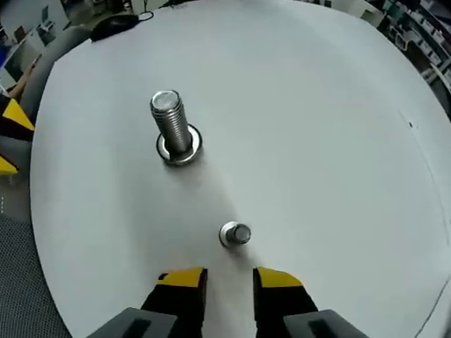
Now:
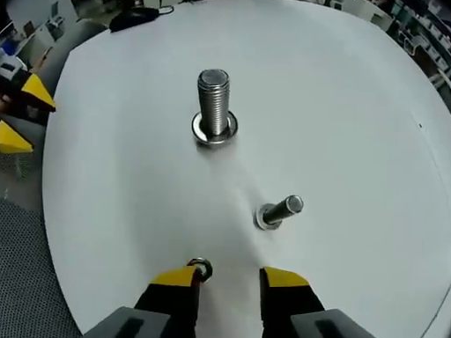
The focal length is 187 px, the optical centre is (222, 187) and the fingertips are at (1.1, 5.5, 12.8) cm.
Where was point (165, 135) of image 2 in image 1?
[135, 152]
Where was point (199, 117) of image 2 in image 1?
[162, 137]
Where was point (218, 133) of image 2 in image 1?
[181, 151]
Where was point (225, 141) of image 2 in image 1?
[190, 158]
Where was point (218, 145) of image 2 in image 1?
[184, 162]
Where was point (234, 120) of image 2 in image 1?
[198, 135]
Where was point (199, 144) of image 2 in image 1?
[165, 162]
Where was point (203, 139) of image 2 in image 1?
[167, 158]
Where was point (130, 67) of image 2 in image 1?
[108, 79]
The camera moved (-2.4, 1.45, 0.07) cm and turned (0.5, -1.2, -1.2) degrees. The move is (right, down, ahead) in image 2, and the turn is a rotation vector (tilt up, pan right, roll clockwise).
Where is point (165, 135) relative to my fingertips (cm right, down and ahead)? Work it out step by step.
Same point in image 1: (135, 152)
Lens distortion: too large to triangulate
Estimated depth ~ 15.9 cm
Right of the camera ~ -5.2 cm
Down from the camera ~ -4.8 cm
From the fingertips = (right, down, depth) - fingertips = (-5.2, -4.8, 15.9) - (1.1, 5.5, 12.8) = (-6.3, -10.3, 3.1) cm
Between the fingers? no
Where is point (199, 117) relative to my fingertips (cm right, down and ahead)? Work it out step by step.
Same point in image 1: (162, 137)
Lens distortion: small
Corrected for the turn = (162, 137) rotated by (-0.5, 1.2, 1.2) degrees = (167, 138)
Parallax in x = 167 - 199 = -32 px
Pixels from centre = 167 - 222 = -55 px
Depth = (focal length * move right - pixels from centre * move ahead) / parallax = (187 * (-2.4) - (-55) * 0.07) / (-32) = (-448.8 - (-3.85)) / (-32) = -444.95 / (-32) = 13.9 cm
Right of the camera ~ -1.8 cm
Down from the camera ~ -5.6 cm
From the fingertips = (right, down, depth) - fingertips = (-1.8, -5.6, 13.9) - (1.1, 5.5, 12.8) = (-2.9, -11.1, 1.1) cm
Between the fingers? no
